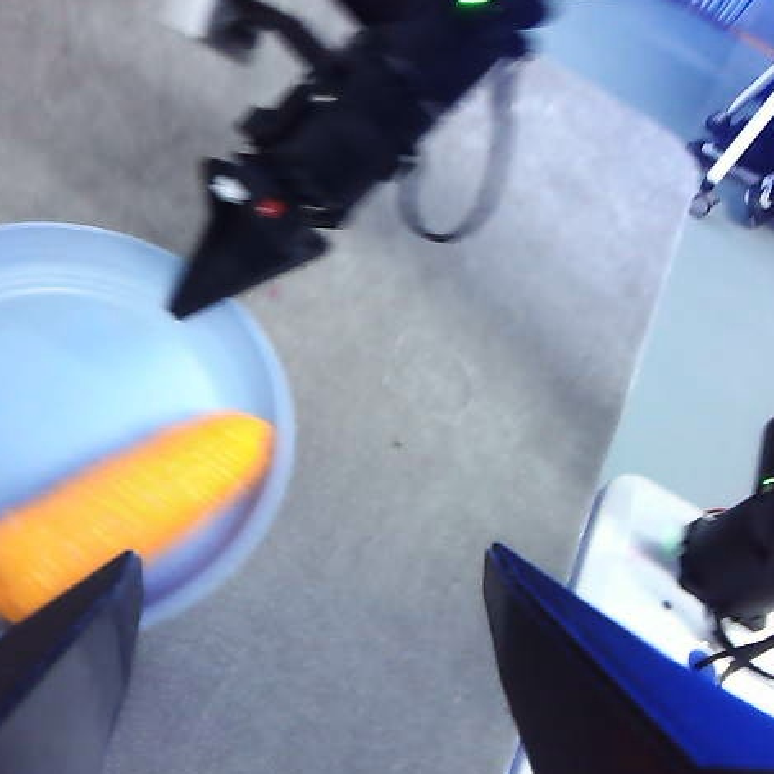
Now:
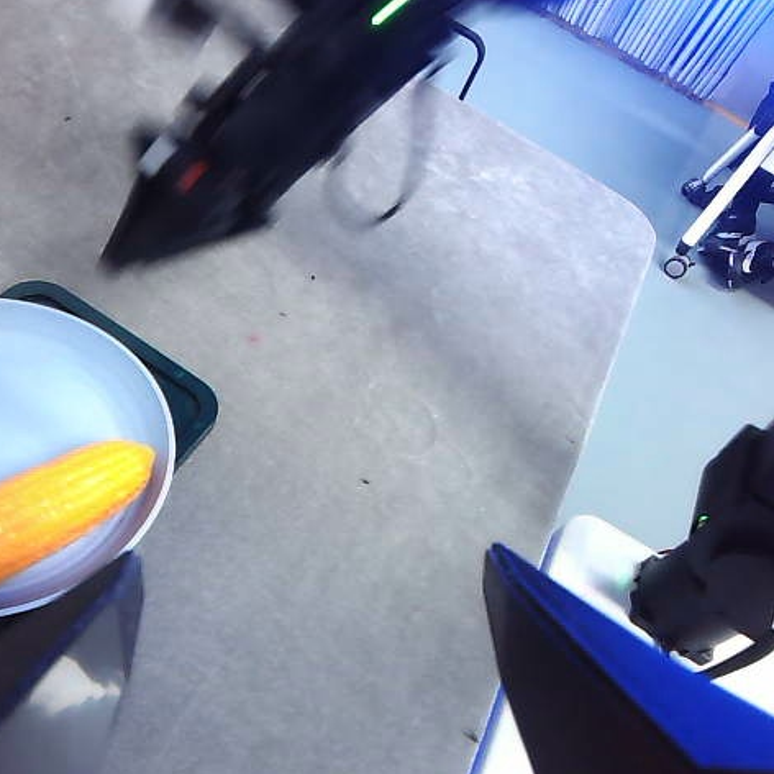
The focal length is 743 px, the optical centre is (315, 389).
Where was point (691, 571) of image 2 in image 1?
[751, 537]
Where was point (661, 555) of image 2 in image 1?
[711, 514]
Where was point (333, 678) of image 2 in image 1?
[369, 655]
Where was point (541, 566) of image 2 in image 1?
[583, 533]
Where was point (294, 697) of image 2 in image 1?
[329, 677]
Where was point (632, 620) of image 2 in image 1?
[681, 585]
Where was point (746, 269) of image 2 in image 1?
[765, 205]
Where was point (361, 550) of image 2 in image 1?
[395, 518]
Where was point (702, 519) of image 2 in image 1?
[768, 481]
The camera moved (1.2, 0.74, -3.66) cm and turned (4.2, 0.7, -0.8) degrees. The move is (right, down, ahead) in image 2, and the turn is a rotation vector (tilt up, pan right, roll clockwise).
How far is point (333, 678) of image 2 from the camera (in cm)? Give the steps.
In image 1: (369, 655)
Lens distortion: small
Without the rotation = (369, 655) rotated by (-4.2, -0.7, 0.8) degrees = (357, 719)
Disparity in y = 719 - 678 = 41 px
Pixels from centre = 719 - 389 = 330 px
Depth = (focal length * move down - pixels from centre * move ahead) / disparity = (743 * 0.74 - 330 * (-3.66)) / 41 = (549.82 - (-1207.8)) / 41 = 1757.62 / 41 = 42.9 cm
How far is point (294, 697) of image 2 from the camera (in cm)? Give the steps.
In image 1: (329, 677)
Lens distortion: small
Without the rotation = (329, 677) rotated by (-4.2, -0.7, 0.8) degrees = (316, 742)
Disparity in y = 742 - 697 = 45 px
Pixels from centre = 742 - 389 = 353 px
Depth = (focal length * move down - pixels from centre * move ahead) / disparity = (743 * 0.74 - 353 * (-3.66)) / 45 = (549.82 - (-1291.98)) / 45 = 1841.8 / 45 = 40.9 cm
